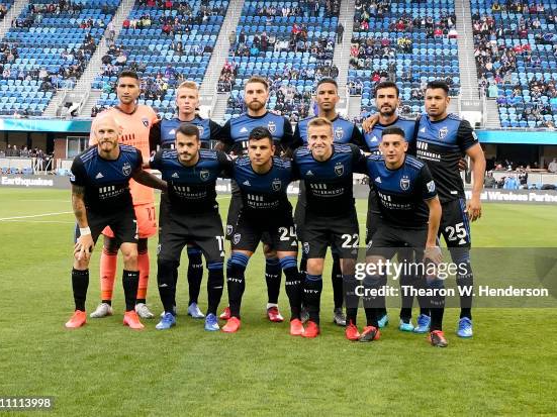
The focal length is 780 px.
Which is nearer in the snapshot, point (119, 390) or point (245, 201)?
point (119, 390)

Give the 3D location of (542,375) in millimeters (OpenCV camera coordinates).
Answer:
(1933, 1222, 5674)

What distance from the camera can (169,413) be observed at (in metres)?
4.66

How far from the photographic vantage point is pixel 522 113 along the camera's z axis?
4039 centimetres

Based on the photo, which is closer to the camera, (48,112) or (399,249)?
(399,249)

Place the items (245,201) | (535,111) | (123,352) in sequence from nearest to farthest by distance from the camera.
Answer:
(123,352), (245,201), (535,111)

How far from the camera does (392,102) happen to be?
7.41 metres

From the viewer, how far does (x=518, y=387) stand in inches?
211

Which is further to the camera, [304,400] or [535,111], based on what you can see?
[535,111]

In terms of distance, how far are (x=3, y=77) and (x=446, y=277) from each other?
4385 cm

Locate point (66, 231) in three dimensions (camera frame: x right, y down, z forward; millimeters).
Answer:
(-4587, 502, 16849)

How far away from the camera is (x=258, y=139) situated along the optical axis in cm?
703

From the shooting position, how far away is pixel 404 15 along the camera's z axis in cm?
4907

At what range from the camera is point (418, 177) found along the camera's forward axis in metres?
6.74

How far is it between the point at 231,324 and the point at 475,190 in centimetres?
257

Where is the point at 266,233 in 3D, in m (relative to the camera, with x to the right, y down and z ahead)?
(-0.12, 0.25, 7.71)

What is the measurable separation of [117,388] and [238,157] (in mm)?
3188

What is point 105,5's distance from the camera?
52006 millimetres

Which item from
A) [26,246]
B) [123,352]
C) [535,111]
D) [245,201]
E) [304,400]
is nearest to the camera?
[304,400]

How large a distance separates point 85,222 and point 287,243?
189 centimetres

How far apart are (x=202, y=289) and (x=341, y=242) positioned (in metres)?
3.12

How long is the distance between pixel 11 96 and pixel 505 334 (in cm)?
4176

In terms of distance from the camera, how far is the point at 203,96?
4283cm
